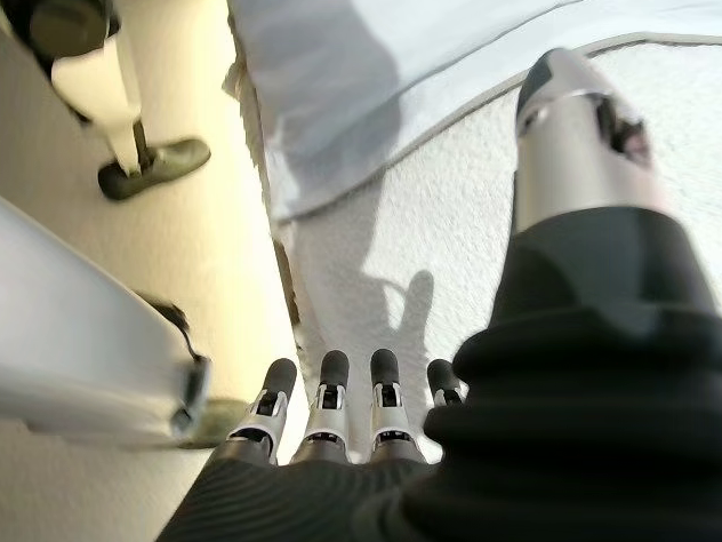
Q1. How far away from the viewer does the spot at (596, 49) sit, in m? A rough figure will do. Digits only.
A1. 0.23

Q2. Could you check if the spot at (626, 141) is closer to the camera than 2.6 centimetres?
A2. no

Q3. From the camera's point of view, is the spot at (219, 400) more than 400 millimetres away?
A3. yes

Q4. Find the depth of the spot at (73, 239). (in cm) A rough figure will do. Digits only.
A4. 60

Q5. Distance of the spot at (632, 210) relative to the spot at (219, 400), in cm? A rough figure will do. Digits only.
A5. 58

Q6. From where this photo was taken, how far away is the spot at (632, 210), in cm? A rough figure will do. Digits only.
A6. 5

